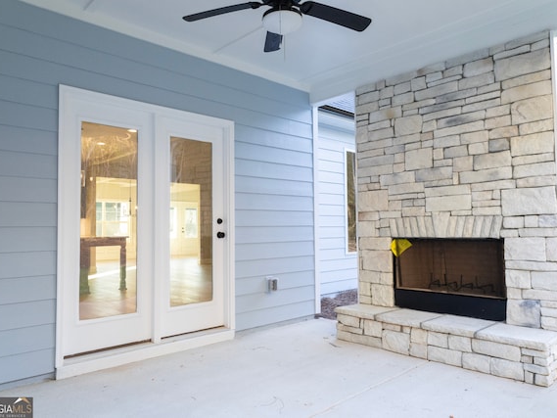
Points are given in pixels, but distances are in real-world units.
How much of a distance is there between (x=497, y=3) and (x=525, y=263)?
6.47 ft

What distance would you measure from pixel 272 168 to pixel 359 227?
110 cm

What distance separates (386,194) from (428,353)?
5.01ft

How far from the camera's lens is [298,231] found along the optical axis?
15.3 ft

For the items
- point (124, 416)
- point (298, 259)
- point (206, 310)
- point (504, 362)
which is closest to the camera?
point (124, 416)

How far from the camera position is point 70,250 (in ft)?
10.3

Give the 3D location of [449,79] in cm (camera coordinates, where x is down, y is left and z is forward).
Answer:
(-114, -151, 367)

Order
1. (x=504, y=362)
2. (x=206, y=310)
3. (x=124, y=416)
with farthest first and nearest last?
1. (x=206, y=310)
2. (x=504, y=362)
3. (x=124, y=416)

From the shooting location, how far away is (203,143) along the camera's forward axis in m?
3.97

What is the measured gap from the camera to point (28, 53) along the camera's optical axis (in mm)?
2964

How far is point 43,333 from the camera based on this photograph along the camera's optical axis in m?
2.95

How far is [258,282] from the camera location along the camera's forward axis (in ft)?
14.0

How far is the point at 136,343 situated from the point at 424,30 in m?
3.59

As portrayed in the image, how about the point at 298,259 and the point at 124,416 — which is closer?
the point at 124,416

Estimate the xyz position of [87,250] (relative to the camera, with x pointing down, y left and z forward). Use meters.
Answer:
(0.32, 1.48, 3.27)

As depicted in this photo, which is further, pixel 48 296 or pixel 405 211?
pixel 405 211

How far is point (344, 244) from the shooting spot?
6.52m

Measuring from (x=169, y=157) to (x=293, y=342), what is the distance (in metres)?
2.00

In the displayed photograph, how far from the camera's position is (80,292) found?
3.21 meters

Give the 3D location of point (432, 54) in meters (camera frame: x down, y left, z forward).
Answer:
(-1.40, -1.39, 3.79)

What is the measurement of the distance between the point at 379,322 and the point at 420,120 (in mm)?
1856

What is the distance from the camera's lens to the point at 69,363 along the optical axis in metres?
3.03

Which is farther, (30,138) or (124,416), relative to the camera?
(30,138)
